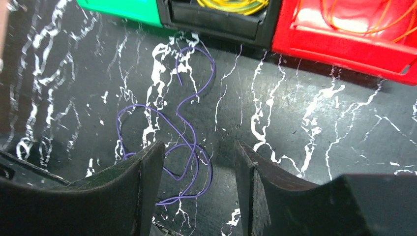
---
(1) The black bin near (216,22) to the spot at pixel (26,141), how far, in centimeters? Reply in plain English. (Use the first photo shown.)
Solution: Going straight from the black bin near (216,22) to the spot at pixel (26,141) covers 34.1 centimeters.
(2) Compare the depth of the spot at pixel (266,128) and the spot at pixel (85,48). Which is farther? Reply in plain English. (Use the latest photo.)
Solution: As for the spot at pixel (266,128) and the spot at pixel (85,48), the farther away is the spot at pixel (85,48).
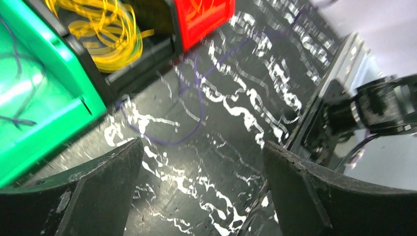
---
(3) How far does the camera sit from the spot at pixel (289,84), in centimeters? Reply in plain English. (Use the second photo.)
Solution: From the lens, the spot at pixel (289,84) is about 39.9 centimeters away.
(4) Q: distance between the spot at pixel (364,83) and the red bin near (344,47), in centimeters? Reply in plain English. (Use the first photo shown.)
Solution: Going straight from the spot at pixel (364,83) to the red bin near (344,47) covers 5.6 centimeters.
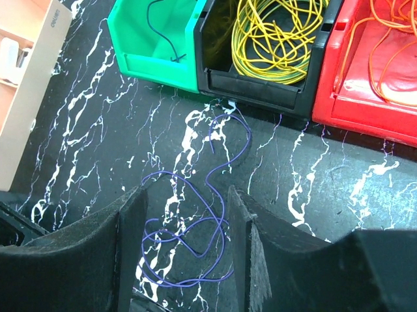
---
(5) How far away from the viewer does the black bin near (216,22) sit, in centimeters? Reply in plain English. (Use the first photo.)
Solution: The black bin near (216,22) is at a depth of 20.3 centimeters.
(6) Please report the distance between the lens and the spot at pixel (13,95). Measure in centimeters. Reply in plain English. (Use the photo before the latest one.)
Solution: Looking through the camera, the spot at pixel (13,95) is about 21.0 centimeters away.
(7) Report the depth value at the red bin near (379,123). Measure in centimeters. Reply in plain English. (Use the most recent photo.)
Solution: Along the camera's viewing axis, the red bin near (379,123) is 22.2 centimeters out.
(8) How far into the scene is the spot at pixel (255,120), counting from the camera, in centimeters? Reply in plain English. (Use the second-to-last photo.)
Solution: In camera coordinates, the spot at pixel (255,120) has a depth of 34.2 centimeters.
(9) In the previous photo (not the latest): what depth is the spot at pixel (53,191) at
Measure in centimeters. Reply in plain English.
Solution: Seen from the camera, the spot at pixel (53,191) lies at a depth of 6.4 centimeters.
